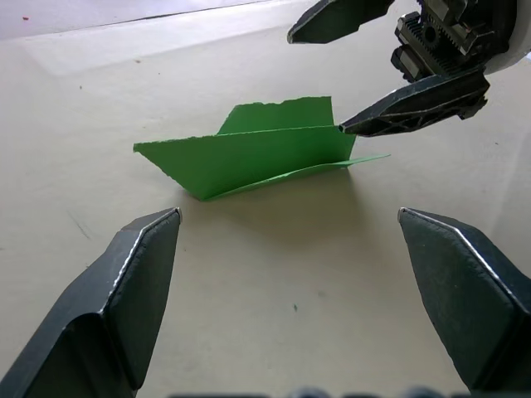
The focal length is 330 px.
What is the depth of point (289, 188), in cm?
21.0
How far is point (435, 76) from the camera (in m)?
0.16
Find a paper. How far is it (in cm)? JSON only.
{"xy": [266, 144], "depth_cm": 18.3}
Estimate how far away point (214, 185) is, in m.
0.19
